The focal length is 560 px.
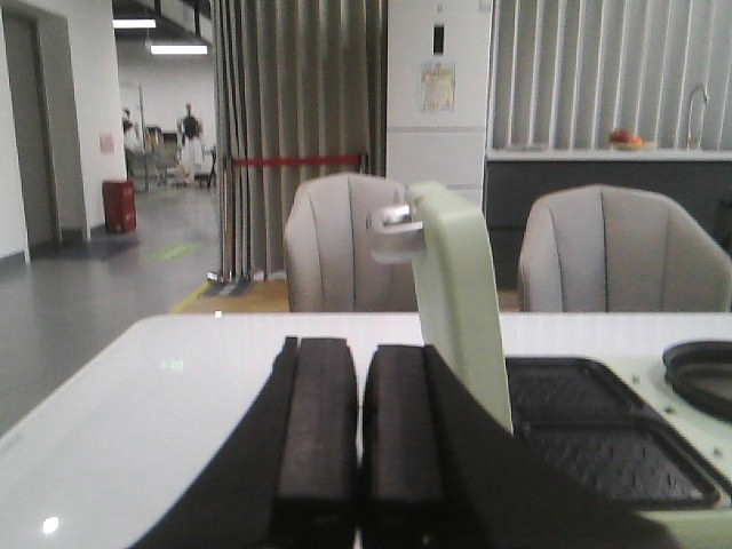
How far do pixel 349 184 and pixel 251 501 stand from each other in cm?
173.6

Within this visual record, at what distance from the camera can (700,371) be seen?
1.820 feet

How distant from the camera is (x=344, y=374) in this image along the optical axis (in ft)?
0.33

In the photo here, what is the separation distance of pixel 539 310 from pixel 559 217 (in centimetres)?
24.3

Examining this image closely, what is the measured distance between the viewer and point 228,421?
0.57 metres

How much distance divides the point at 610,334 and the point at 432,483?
2.709 feet

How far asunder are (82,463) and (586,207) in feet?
4.03

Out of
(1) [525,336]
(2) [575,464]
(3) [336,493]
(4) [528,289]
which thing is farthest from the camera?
(4) [528,289]

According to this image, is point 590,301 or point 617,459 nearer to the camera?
point 617,459

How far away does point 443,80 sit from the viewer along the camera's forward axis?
3.14 meters

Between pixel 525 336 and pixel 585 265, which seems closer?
pixel 525 336

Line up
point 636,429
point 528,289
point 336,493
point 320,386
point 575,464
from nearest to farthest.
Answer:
point 336,493 → point 320,386 → point 575,464 → point 636,429 → point 528,289

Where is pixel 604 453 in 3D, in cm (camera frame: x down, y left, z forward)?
(15.0, -17.4, 41.5)

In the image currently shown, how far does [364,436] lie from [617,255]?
1.42 m

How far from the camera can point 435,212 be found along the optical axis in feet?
1.15

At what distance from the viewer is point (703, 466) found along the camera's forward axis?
390 mm

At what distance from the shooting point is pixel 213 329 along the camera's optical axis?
2.755ft

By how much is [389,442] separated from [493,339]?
0.25 metres

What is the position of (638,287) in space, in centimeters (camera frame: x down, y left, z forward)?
(9.2, -64.8, 134.8)

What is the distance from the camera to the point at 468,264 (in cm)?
32.1

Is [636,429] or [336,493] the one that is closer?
[336,493]

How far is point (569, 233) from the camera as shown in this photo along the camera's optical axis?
1.37 meters

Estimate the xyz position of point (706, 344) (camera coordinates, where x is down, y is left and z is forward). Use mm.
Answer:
(97, -342, 571)
